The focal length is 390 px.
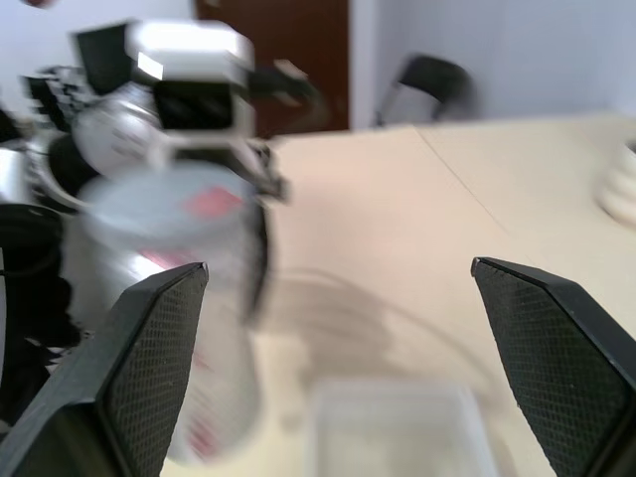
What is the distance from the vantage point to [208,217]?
0.122m

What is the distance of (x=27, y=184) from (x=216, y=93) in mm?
234

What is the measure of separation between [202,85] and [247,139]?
47 millimetres

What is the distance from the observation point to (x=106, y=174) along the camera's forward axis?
282mm

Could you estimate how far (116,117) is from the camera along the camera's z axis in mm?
263

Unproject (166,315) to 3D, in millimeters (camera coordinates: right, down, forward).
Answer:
(-29, 16, 77)

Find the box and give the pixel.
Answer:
(393, 433)

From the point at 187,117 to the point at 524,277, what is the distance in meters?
0.157

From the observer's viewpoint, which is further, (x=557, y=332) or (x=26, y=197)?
(x=26, y=197)

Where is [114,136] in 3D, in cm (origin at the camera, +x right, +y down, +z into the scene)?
(-13.4, -6.6, 26.5)

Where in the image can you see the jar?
[224, 338]

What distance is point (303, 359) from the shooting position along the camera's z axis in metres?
0.305

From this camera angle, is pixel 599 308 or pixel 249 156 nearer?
pixel 599 308

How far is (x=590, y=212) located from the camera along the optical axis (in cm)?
46.4

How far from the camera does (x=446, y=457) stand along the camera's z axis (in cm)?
24.0

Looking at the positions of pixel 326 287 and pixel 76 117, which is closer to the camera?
pixel 76 117

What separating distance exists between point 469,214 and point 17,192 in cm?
45.6

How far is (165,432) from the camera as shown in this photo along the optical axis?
7.3 cm

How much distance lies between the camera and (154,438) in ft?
0.226
